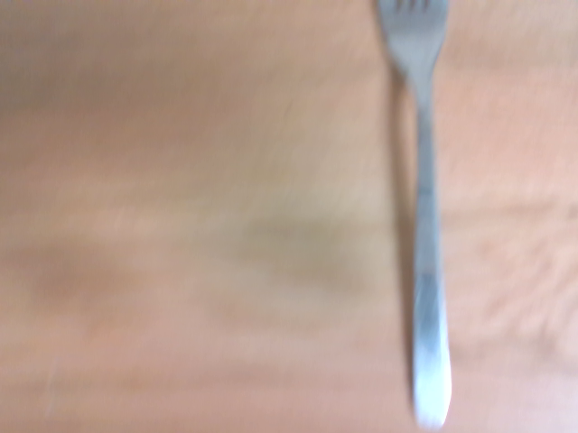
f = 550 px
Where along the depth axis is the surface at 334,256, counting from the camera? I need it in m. That's 0.216 m.
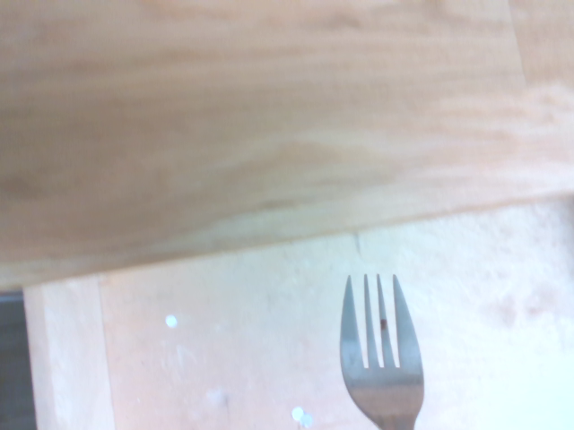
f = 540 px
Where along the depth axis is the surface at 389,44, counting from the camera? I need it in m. That's 0.240 m.
